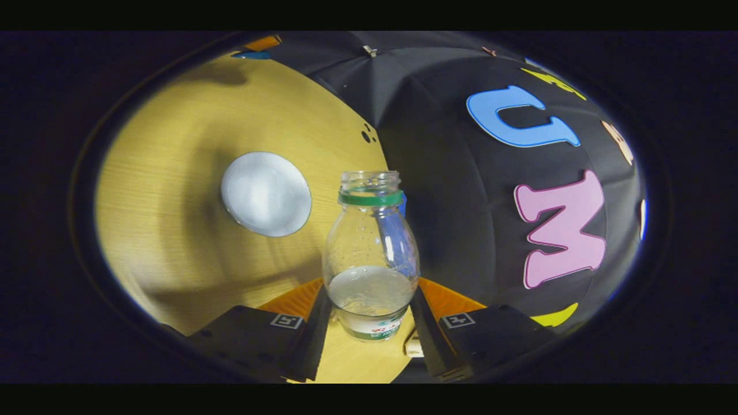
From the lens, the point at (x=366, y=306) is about 10.0 centimeters away.
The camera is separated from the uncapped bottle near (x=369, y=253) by 9.5 centimeters.
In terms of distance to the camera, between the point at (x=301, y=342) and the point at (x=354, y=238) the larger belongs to the point at (x=354, y=238).
